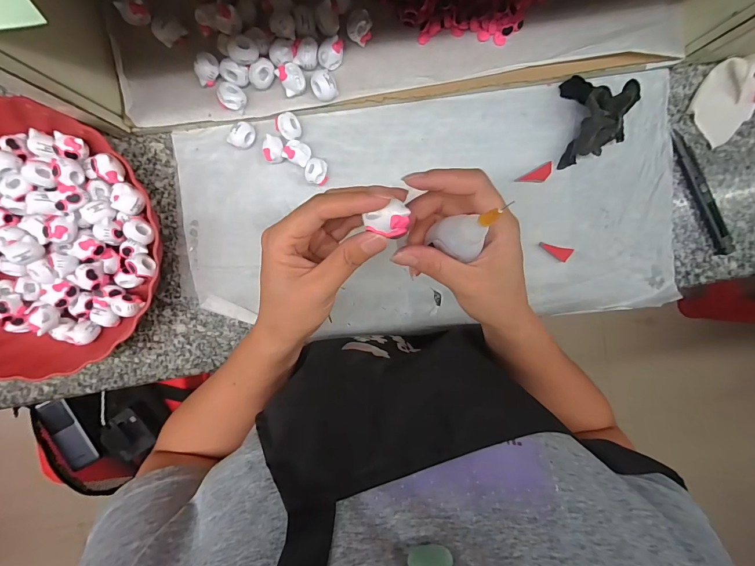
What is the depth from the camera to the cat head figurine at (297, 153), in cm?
34.0
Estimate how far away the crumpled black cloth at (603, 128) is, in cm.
34.0
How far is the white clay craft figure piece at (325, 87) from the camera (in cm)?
32.1
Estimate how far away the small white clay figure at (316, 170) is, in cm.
34.3
